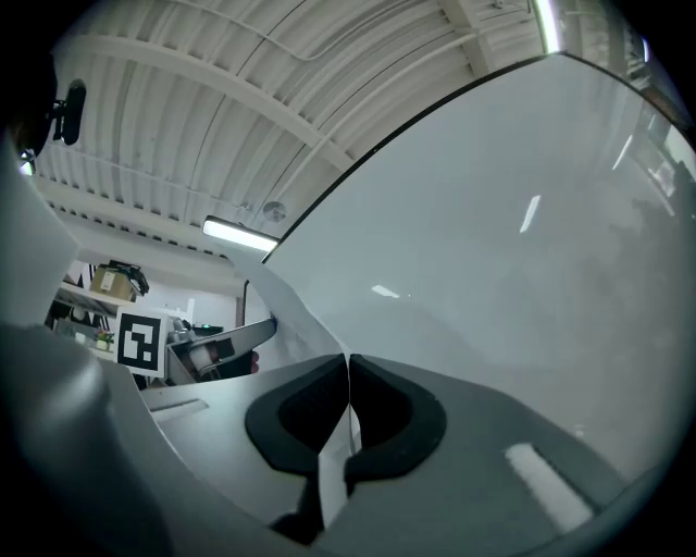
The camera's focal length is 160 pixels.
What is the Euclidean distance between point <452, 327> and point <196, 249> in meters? 2.656 meters.
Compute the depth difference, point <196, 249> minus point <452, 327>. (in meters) 1.567 meters.
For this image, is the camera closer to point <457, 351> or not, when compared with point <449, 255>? Yes.
